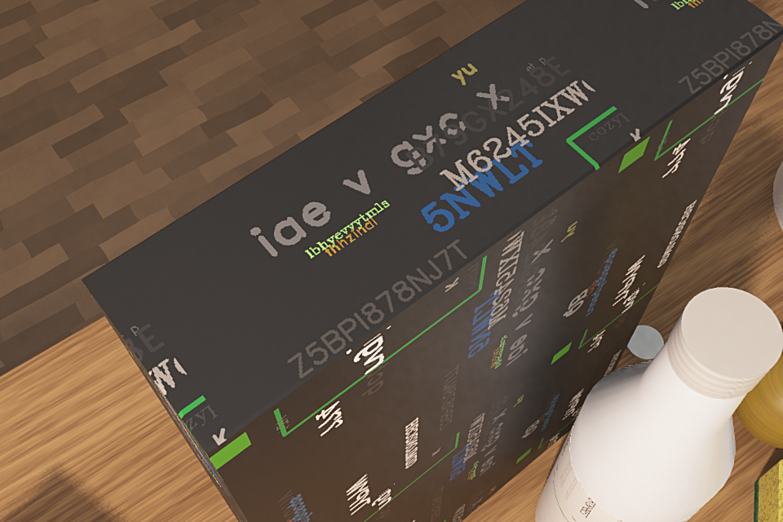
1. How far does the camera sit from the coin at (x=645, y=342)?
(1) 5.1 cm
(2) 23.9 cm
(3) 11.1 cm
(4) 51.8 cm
(4)
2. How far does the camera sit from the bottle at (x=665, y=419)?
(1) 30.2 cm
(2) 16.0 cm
(1)
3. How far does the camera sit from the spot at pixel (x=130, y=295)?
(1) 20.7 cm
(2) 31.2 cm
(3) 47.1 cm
(1)
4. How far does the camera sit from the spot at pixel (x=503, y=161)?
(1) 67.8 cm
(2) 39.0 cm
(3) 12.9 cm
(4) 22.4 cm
(4)
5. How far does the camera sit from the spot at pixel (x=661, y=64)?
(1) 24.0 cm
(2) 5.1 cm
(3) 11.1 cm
(1)
